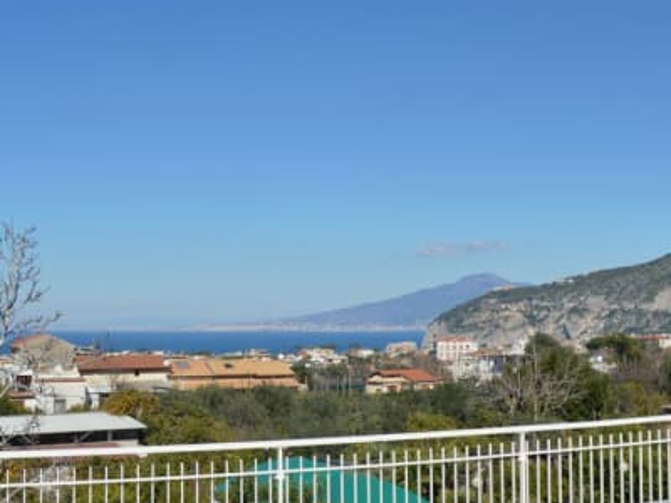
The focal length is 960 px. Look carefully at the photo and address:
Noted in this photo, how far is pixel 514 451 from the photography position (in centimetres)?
617

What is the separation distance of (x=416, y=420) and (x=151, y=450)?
26163 mm

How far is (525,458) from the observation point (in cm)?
622

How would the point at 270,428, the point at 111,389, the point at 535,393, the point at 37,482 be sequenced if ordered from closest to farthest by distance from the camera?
the point at 37,482 < the point at 535,393 < the point at 270,428 < the point at 111,389

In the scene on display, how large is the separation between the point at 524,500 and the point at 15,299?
8430mm

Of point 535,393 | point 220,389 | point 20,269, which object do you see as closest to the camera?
point 20,269

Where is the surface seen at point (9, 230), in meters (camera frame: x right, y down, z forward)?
(-4.46, -0.29, 13.19)

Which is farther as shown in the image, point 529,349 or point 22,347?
point 529,349

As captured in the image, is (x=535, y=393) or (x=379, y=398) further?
(x=379, y=398)

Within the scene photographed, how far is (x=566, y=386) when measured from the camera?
38.1 metres

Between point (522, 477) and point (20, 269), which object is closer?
point (522, 477)

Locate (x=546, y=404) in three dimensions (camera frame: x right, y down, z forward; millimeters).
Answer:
(8095, 5901, 36860)

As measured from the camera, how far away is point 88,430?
3441 centimetres

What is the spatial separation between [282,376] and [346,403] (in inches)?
1263

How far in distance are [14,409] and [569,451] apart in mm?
37183

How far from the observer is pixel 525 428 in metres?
6.12

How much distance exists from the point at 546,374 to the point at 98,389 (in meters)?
38.5

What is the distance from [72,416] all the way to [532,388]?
18.0 meters

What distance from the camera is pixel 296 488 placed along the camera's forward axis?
8.43m

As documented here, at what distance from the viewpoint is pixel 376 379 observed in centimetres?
7395

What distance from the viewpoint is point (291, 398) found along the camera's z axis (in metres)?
50.4

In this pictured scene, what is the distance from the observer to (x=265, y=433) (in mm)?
42666

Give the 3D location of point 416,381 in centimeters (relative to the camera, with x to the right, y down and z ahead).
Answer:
(601, 959, 7084)
